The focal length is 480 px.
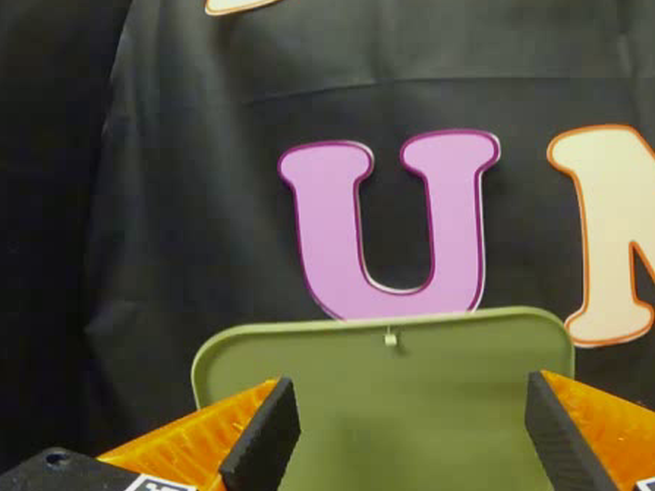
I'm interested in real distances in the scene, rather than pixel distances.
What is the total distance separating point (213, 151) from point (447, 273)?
40.1 cm

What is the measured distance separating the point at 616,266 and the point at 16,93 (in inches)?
32.70

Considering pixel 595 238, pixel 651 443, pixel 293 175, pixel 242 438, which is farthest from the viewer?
pixel 293 175

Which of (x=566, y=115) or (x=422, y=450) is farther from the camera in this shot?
(x=566, y=115)

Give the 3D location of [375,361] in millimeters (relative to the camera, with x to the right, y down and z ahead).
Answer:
(20, 59, 203)

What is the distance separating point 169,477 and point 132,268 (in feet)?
2.302

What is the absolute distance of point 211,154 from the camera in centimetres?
69.3

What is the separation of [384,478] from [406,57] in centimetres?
55.3

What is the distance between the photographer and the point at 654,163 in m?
0.455

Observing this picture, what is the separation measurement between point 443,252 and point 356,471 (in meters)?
0.393

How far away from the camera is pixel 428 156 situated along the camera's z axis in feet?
1.841

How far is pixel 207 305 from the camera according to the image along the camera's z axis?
0.727m

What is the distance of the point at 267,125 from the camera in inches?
25.79

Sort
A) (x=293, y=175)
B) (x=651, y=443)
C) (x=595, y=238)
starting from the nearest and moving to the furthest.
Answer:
(x=651, y=443) → (x=595, y=238) → (x=293, y=175)

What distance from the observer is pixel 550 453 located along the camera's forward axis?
0.373ft

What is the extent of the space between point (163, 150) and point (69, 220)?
20.5cm

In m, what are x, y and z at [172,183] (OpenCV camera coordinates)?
(-0.252, -0.103, 0.721)

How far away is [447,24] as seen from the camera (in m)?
0.544

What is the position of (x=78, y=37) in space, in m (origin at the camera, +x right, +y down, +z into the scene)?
(-0.423, -0.348, 0.612)

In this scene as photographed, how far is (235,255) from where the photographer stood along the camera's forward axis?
697 millimetres

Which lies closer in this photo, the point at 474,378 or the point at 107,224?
the point at 474,378

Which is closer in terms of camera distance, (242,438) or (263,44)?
(242,438)

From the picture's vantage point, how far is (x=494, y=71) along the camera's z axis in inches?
20.68
